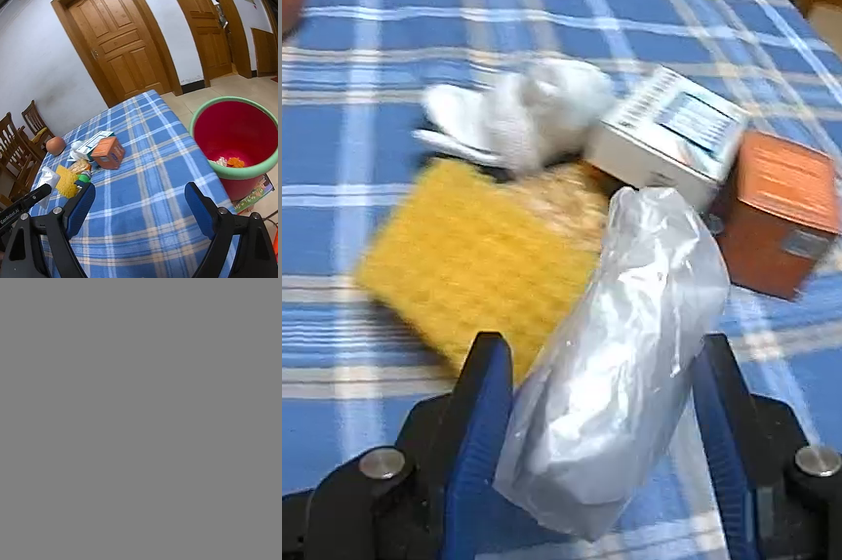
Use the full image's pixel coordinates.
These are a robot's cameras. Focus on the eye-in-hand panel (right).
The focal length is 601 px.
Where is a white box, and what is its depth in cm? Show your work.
Position in the image: (665, 136)
Edge pixels: (612, 107), (730, 171)
Size in pixels = √((730 - 612)² + (171 - 107)²) = 134 px
Actual size ≈ 5.2 cm
Depth = focal length · actual size / size in pixels = 601 · 5.2 / 134 = 23.3 cm
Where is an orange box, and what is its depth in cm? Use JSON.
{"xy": [782, 215], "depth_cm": 22.0}
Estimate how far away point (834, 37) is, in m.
1.93
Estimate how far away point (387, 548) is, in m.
0.06
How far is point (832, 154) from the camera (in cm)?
33.5
